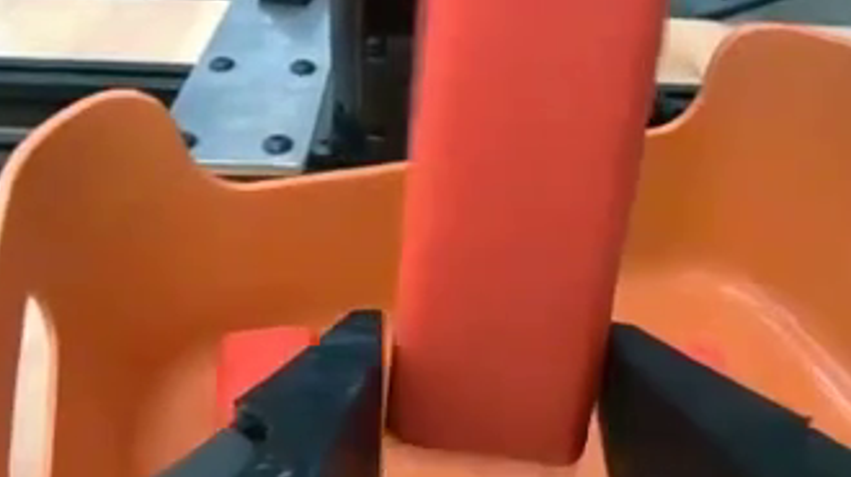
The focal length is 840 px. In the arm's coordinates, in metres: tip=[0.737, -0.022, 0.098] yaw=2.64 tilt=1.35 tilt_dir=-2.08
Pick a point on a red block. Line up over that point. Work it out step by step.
Red block: at (540, 86)
Going straight down, the gripper lands at: (507, 365)
Gap right in the image ≈ 0.001 m
Gap up in the image ≈ 0.000 m
Image right, in the arm's axes = (cos(yaw), sin(yaw)) = (cos(2.64), sin(2.64)) = (-0.877, 0.481)
Image up, in the arm's axes = (-sin(yaw), cos(yaw)) = (-0.481, -0.877)
Move = gap right · image right + gap up · image up = 0.001 · (-0.877, 0.481) + 0.000 · (-0.481, -0.877) = (-0.001, 0.000) m
Target = tip + move = (0.737, -0.022) + (-0.001, 0.000) = (0.736, -0.022) m
Length of the move = √((-0.001)² + 0.000²) = 0.001 m
Lined up to begin with (within 0.02 m)? 0.001 < 0.02, so yes
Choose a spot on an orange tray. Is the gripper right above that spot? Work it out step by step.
Orange tray: at (836, 135)
Going straight down, the gripper lands at: (507, 365)
Gap right in the image ≈ 0.093 m
Gap up in the image ≈ 0.107 m
Image right, in the arm's axes = (cos(yaw), sin(yaw)) = (cos(2.64), sin(2.64)) = (-0.877, 0.481)
Image up, in the arm's axes = (-sin(yaw), cos(yaw)) = (-0.481, -0.877)
Move = gap right · image right + gap up · image up = 0.093 · (-0.877, 0.481) + 0.107 · (-0.481, -0.877) = (-0.133, -0.049) m
Target = tip + move = (0.737, -0.022) + (-0.133, -0.049) = (0.604, -0.071) m
Length of the move = √((-0.133)² + (-0.049)²) = 0.142 m
Lined up (within 0.02 m)? 0.142 ≥ 0.02, so no
